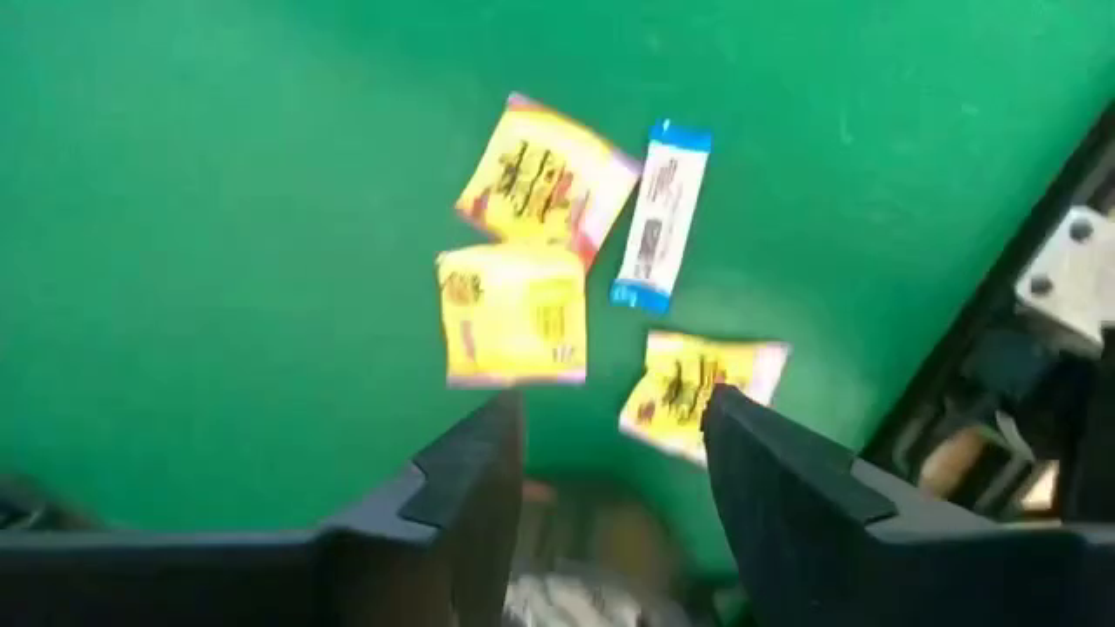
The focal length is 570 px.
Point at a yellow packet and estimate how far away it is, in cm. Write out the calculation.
Pixel: (509, 284)
Edges: (442, 318), (583, 310)
Size in the image = √((583 - 442)² + (318 - 310)²) = 141 px
Actual size ≈ 7.8 cm
Distance from the camera = focal length × actual size / size in the image = 570 × 7.8 / 141 = 31.5 cm
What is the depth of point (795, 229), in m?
0.296
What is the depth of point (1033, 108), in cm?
28.0
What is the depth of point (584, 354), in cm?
31.0
